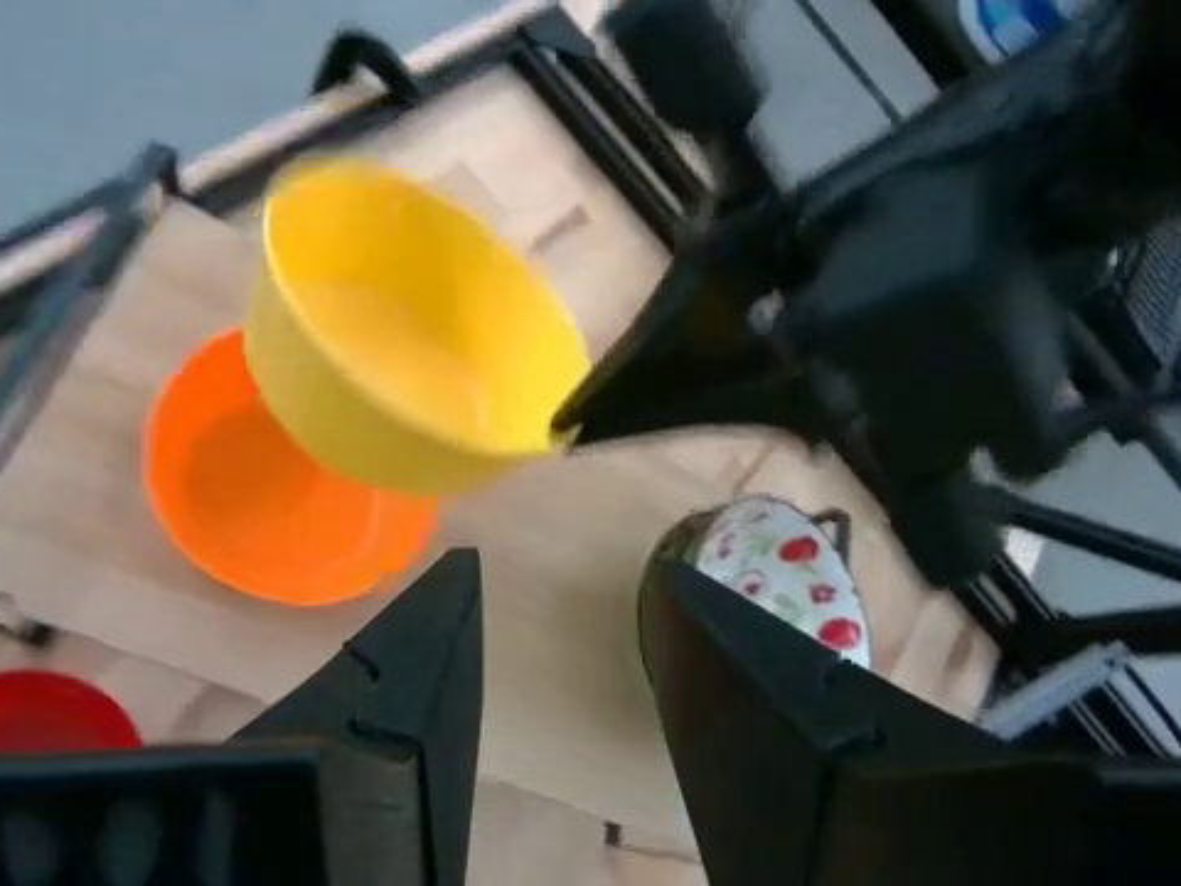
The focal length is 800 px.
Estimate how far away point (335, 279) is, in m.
0.287
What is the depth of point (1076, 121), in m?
0.174
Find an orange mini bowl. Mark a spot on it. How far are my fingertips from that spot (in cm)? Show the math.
Where the fingertips would meet: at (577, 591), depth ≈ 11.0 cm
Orange mini bowl: at (252, 493), depth ≈ 32.9 cm
Forward = object depth - fingertip depth = 32.9 - 11.0 = 21.9 cm
Right of the fingertips ≈ -11.4 cm
Down from the fingertips ≈ -0.2 cm
Straight-line distance = sqrt(forward^2 + right^2 + down^2) = sqrt(21.9^2 + (-11.4)^2 + (-0.2)^2) = 24.7 cm
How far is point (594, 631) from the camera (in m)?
0.418
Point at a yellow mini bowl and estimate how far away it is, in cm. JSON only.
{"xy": [412, 321], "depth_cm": 30.0}
